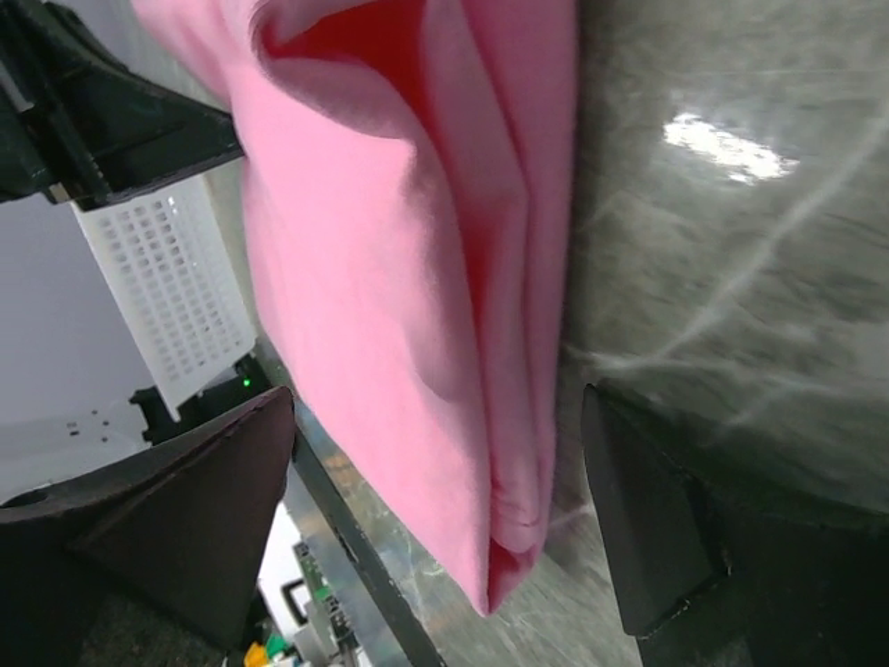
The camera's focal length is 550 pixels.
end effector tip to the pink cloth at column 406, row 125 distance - 7.4 cm
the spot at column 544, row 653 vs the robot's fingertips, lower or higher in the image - lower
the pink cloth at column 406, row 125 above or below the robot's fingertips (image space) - above
